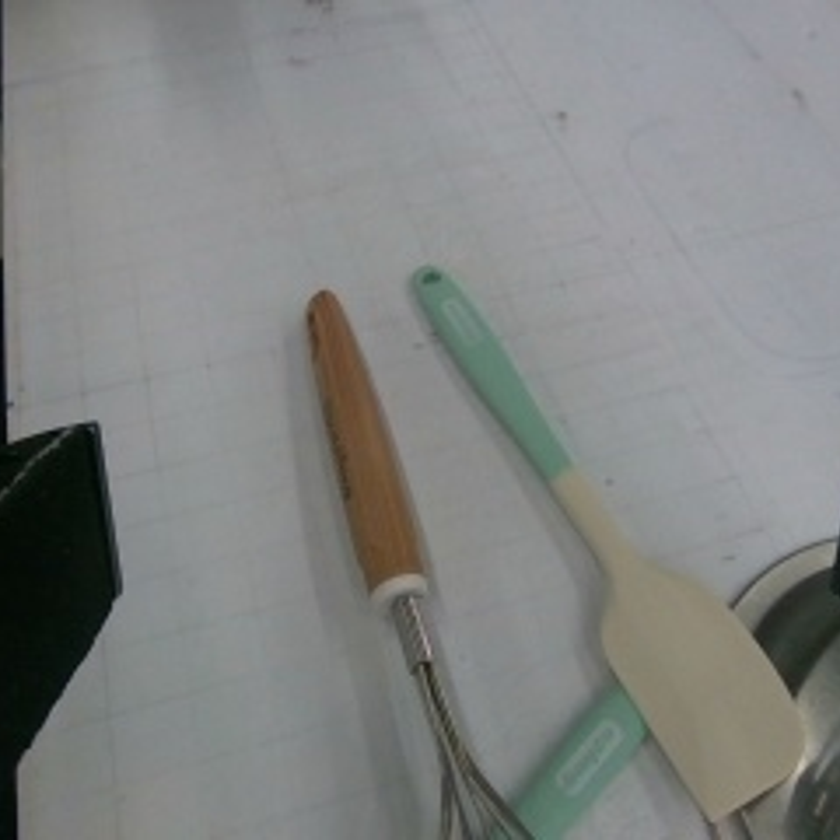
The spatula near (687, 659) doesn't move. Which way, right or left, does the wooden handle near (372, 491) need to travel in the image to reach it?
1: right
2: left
1
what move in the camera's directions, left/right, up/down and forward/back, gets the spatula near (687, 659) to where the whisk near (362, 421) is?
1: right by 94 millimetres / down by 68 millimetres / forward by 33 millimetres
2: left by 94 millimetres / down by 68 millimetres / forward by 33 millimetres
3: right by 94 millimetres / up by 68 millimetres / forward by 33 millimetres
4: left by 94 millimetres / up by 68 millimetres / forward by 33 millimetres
4
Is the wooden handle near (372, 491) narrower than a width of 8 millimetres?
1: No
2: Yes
1
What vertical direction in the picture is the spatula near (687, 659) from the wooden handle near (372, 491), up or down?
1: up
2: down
2
